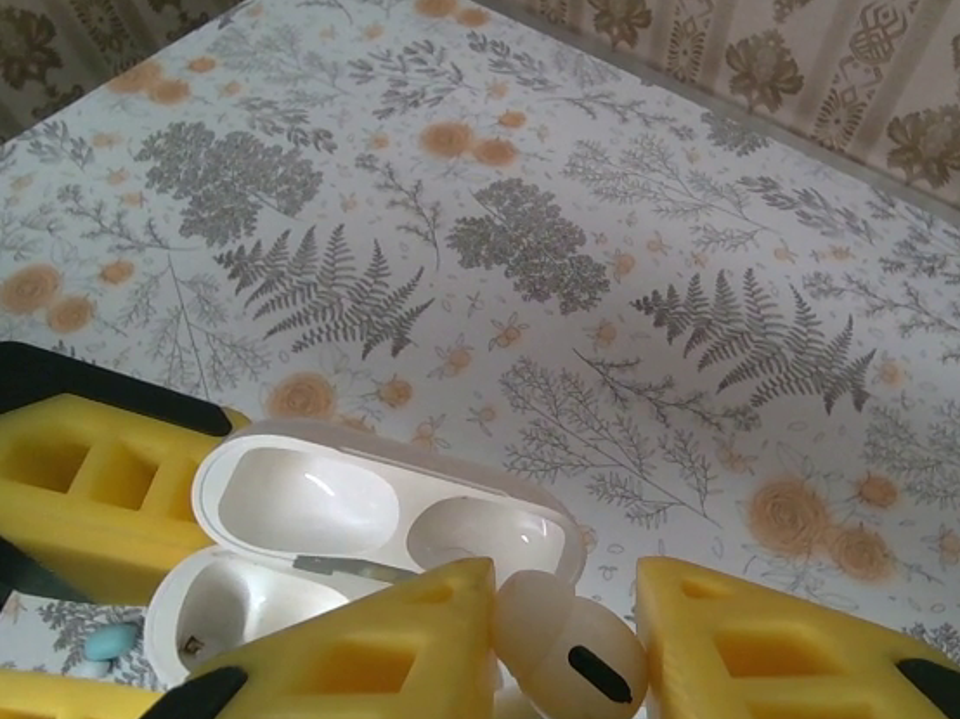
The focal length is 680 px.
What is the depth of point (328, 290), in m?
0.453
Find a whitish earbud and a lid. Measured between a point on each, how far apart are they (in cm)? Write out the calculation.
Whitish earbud: at (572, 654), depth ~ 8.3 cm
Lid: at (290, 492), depth ~ 9.8 cm
Gap across the image ~ 4.4 cm
Depth gap = 9.8 - 8.3 = 1.5 cm
Distance = sqrt(gap across the image**2 + depth gap**2) = sqrt(4.4**2 + 1.5**2) = 4.6 cm
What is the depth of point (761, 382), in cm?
42.1
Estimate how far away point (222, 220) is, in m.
0.485
